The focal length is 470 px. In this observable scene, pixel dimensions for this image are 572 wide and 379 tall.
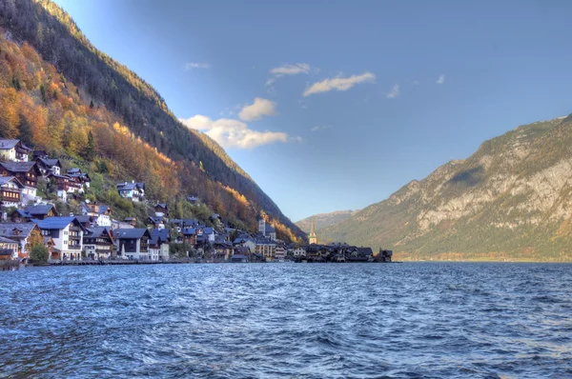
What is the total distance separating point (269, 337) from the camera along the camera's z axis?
82.3ft

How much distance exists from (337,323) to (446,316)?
9157 millimetres

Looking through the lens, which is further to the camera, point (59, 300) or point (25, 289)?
point (25, 289)

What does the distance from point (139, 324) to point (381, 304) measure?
2271cm

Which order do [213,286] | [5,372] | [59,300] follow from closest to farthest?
1. [5,372]
2. [59,300]
3. [213,286]

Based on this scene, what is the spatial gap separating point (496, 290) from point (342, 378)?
162ft

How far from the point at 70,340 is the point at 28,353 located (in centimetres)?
328

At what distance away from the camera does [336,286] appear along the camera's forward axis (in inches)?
2660

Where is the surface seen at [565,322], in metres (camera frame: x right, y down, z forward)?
(18.93, 9.00, 31.61)

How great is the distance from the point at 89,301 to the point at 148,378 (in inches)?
995

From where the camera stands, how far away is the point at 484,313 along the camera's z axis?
3625 centimetres

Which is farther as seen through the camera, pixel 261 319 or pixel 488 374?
pixel 261 319

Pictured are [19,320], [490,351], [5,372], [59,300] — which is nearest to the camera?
[5,372]

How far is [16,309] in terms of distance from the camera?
32469 millimetres

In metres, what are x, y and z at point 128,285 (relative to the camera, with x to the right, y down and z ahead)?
(-19.82, 12.03, 58.69)

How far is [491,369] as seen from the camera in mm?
19078

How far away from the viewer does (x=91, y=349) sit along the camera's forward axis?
2136 centimetres

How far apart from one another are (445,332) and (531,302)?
22383mm

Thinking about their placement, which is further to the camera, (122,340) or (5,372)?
(122,340)

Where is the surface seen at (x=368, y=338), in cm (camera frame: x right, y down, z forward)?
(454, 822, 2573)

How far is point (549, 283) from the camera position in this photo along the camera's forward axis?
7644 cm

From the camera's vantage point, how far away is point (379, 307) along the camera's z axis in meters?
40.4

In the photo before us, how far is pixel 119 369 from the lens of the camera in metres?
18.1
